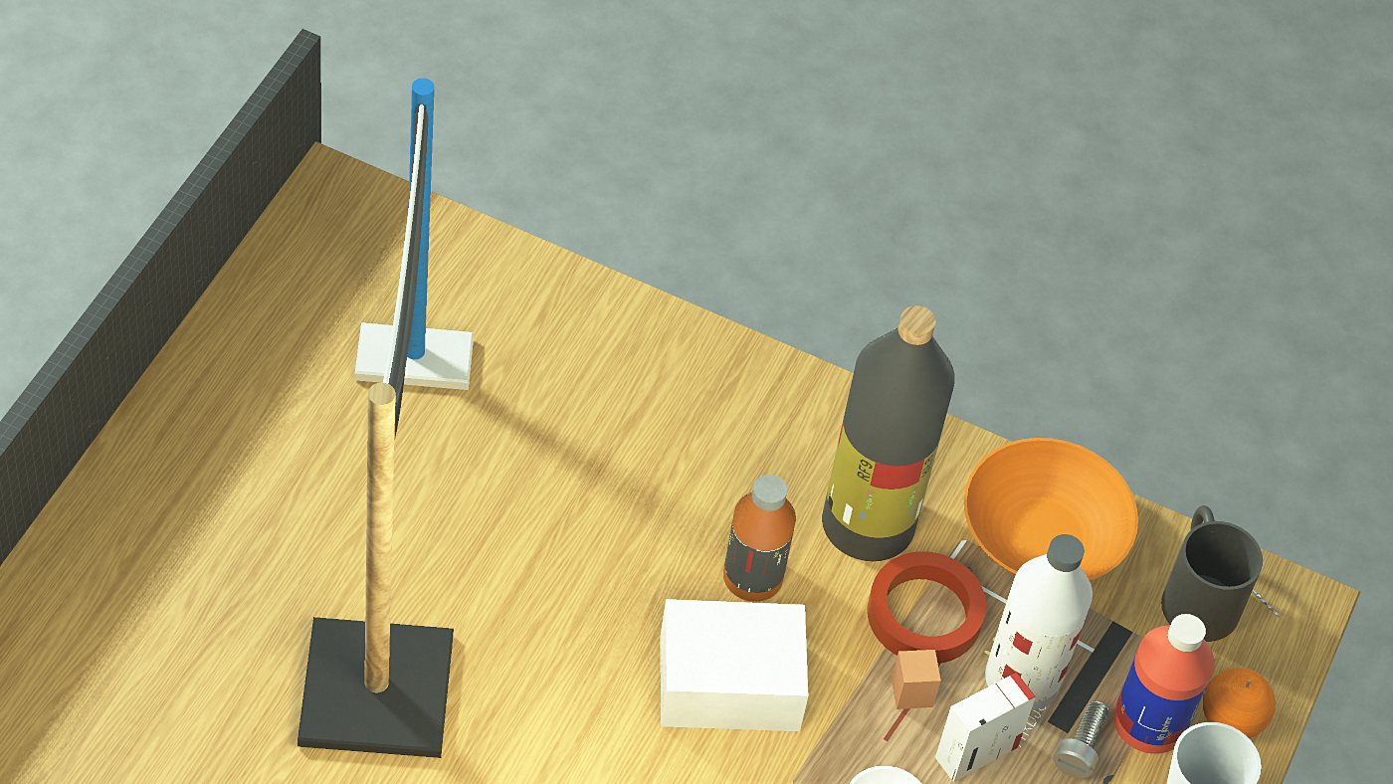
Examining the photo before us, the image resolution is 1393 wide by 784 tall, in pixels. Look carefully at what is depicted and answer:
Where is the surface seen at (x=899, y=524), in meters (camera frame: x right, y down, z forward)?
(0.185, 0.121, 2.851)

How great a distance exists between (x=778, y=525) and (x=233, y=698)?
50.2cm

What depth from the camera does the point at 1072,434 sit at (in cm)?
399.9

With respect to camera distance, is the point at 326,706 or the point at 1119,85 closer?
the point at 326,706

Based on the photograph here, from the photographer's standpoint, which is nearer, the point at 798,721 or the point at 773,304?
the point at 798,721

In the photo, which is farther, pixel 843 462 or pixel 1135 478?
pixel 1135 478

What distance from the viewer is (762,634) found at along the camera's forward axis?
2760 mm

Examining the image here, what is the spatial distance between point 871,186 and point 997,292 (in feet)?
0.765

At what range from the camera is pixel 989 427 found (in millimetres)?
3993

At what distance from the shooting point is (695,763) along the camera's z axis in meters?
2.751

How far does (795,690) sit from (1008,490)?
33.8 cm

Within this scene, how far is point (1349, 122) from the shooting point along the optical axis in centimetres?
435.8

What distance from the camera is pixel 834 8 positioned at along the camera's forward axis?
4.396 metres

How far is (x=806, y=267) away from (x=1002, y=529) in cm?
124.3

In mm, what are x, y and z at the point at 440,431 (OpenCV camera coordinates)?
(-240, 37, 2934)

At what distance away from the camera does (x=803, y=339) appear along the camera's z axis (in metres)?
4.048

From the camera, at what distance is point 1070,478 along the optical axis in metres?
2.945

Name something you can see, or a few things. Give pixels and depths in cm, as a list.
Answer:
- bottle (889, 440): 273.7 cm
